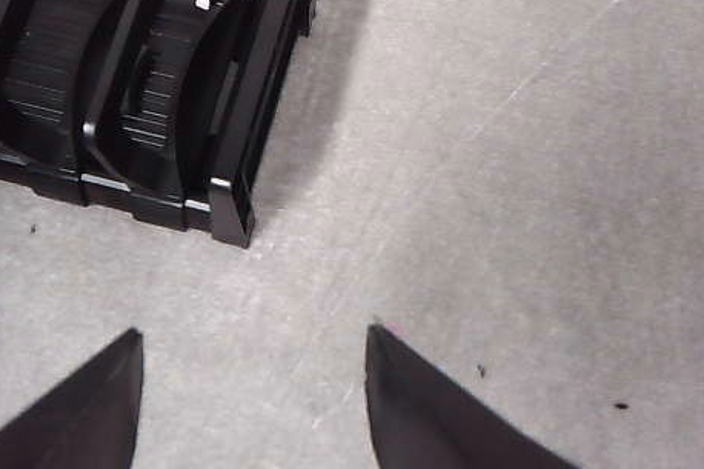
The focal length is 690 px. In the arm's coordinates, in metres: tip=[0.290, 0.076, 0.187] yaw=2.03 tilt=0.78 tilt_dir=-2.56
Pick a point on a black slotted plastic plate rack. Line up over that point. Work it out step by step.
Black slotted plastic plate rack: pixel (120, 66)
Where the gripper would land: (298, 422)
Gap right in the image ≈ -0.056 m
Gap up in the image ≈ 0.110 m
Image right, in the arm's axes = (cos(yaw), sin(yaw)) = (cos(2.03), sin(2.03)) = (-0.443, 0.896)
Image up, in the arm's axes = (-sin(yaw), cos(yaw)) = (-0.896, -0.443)
Move = gap right · image right + gap up · image up = -0.056 · (-0.443, 0.896) + 0.110 · (-0.896, -0.443) = (-0.074, -0.099) m
New position = tip + move = (0.290, 0.076) + (-0.074, -0.099) = (0.216, -0.023) m
Length of the move = √((-0.074)² + (-0.099)²) = 0.124 m
Lined up to begin with (within 0.02 m)? 0.124 ≥ 0.02, so no
